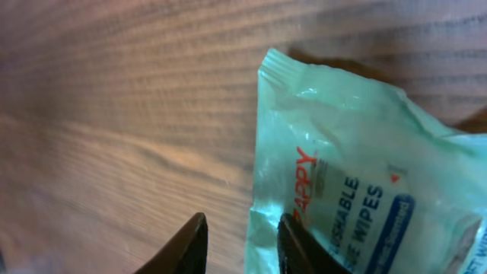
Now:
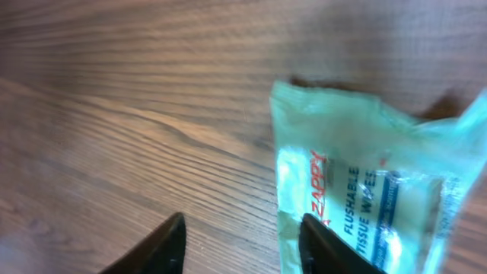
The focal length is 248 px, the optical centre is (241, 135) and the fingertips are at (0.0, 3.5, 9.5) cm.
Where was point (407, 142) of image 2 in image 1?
[435, 154]
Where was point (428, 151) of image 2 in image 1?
[465, 172]
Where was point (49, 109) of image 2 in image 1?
[34, 137]
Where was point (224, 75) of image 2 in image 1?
[199, 89]
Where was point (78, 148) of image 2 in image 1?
[64, 177]
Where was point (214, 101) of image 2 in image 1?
[192, 119]
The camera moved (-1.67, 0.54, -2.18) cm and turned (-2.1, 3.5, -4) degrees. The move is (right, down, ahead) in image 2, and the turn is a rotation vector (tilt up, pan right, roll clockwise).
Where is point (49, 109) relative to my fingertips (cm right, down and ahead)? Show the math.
Same point in image 1: (34, 137)
Lens distortion: small
Corrected for the turn = (34, 137) rotated by (2.1, -3.5, 4) degrees = (7, 112)
Parallax in x = 7 - 49 = -42 px
Pixels from centre = 7 - 241 = -234 px
Depth = (focal length * move right - pixels from centre * move ahead) / parallax = (248 * (-1.67) - (-234) * (-2.18)) / (-42) = (-414.16 - 510.12) / (-42) = -924.28 / (-42) = 22.0 cm
Right of the camera ~ -17.3 cm
Down from the camera ~ -2.4 cm
From the fingertips = (right, down, depth) - fingertips = (-17.3, -2.4, 22.0) - (0.0, 3.5, 9.5) = (-17.3, -5.9, 12.5) cm
Would closing now pinch that exact spot? no
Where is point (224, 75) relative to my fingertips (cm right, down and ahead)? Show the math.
Same point in image 1: (199, 89)
Lens distortion: small
Corrected for the turn = (199, 89) rotated by (2.1, -3.5, 4) degrees = (187, 76)
Parallax in x = 187 - 224 = -37 px
Pixels from centre = 187 - 241 = -54 px
Depth = (focal length * move right - pixels from centre * move ahead) / parallax = (248 * (-1.67) - (-54) * (-2.18)) / (-37) = (-414.16 - 117.72) / (-37) = -531.88 / (-37) = 14.4 cm
Right of the camera = (x - centre x) * depth / focal length = (224 - 241) * 14.4 / 248 = -1.0 cm
Down from the camera = (y - centre y) * depth / focal length = (75 - 135) * 14.4 / 248 = -3.5 cm
From the fingertips = (right, down, depth) - fingertips = (-1.0, -3.5, 14.4) - (0.0, 3.5, 9.5) = (-1.0, -7.0, 4.9) cm
Would closing now pinch that exact spot? no
